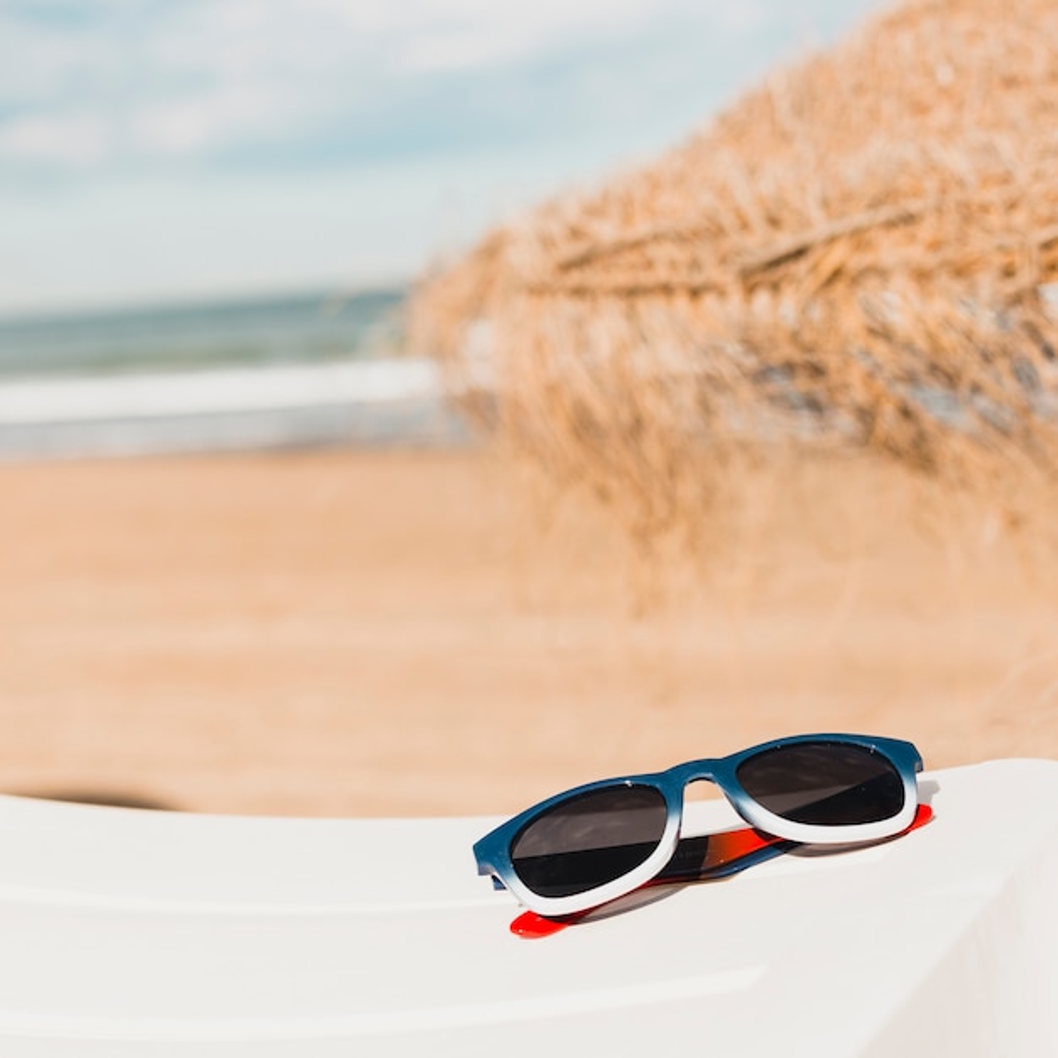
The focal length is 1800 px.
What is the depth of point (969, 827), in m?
0.551
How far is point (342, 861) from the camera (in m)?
0.600
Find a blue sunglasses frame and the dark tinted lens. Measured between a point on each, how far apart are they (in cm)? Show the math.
Blue sunglasses frame: at (673, 801), depth: about 55.3 cm
Dark tinted lens: at (823, 783), depth: about 56.5 cm
Gap across the image: about 4.9 cm
Depth gap = 56.5 - 55.3 = 1.2 cm
Distance = sqrt(gap across the image^2 + depth gap^2) = sqrt(4.9^2 + 1.2^2) = 5.0 cm
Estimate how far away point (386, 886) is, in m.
0.579
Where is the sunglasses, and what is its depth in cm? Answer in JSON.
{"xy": [649, 817], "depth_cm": 55.4}
